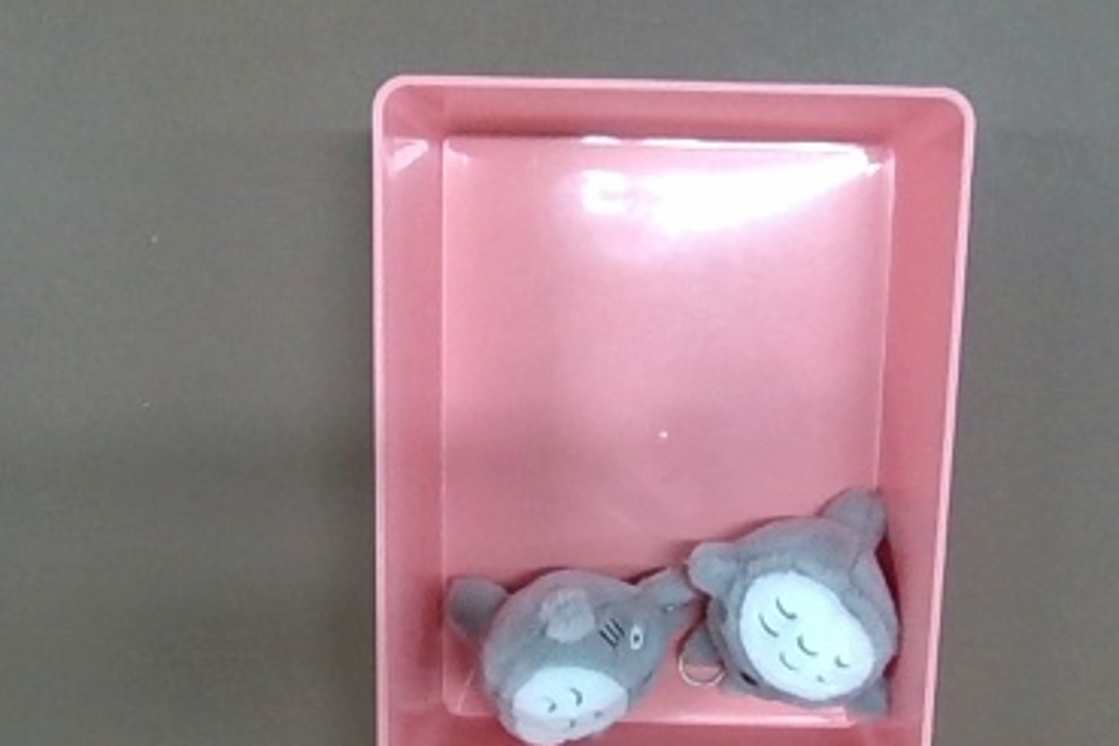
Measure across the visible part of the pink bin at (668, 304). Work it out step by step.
Physical size ≈ 24.3 cm
Opposite edges: (377, 450), (947, 465)
Size in pixels = sqrt((947 - 377)^2 + (465 - 450)^2) = 570 px
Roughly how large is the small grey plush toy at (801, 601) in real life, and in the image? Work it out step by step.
Physical size ≈ 8.6 cm
Opposite edges: (708, 601), (893, 601)
Size in pixels = 893 - 708 = 185 px
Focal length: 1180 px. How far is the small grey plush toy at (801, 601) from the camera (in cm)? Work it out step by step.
Depth = focal length * physical size / size in pixels = 1180 * 8.6 / 185 = 54.9 cm
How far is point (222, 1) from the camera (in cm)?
55.9
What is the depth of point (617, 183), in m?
0.568
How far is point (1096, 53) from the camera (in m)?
0.554
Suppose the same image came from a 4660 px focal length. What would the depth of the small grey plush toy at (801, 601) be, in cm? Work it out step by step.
Depth = focal length * physical size / size in pixels = 4660 * 8.6 / 185 = 216.6 cm
